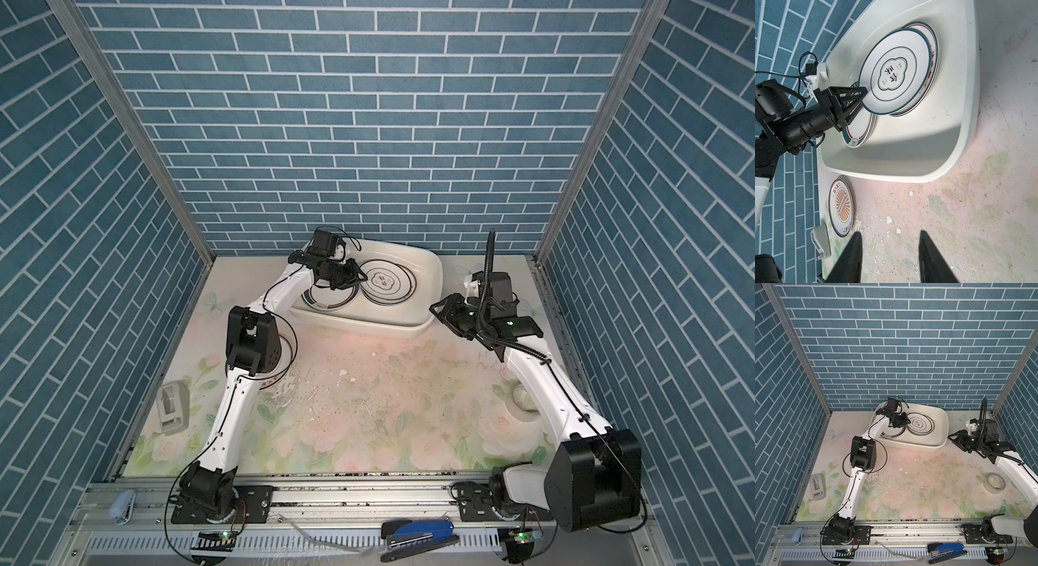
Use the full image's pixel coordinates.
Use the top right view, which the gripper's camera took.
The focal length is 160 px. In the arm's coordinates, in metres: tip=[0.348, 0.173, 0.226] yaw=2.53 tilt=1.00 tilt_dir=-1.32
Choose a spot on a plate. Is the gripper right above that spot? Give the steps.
Plate: at (895, 73)
Going straight down, the gripper lands at: (996, 195)
Error right in the image ≈ -0.163 m
Error up in the image ≈ 0.230 m
Image right, in the arm's axes = (cos(yaw), sin(yaw)) = (cos(2.53), sin(2.53)) = (-0.819, 0.574)
Image up, in the arm's axes = (-sin(yaw), cos(yaw)) = (-0.574, -0.819)
Move = error right × image right + error up × image up = -0.163 × (-0.819, 0.574) + 0.230 × (-0.574, -0.819) = (0.001, -0.282) m
Goal = tip + move = (0.348, 0.173) + (0.001, -0.282) = (0.349, -0.109) m
Length of the move = √(0.001² + (-0.282)²) = 0.282 m
Lined up (within 0.02 m)? 0.282 ≥ 0.02, so no
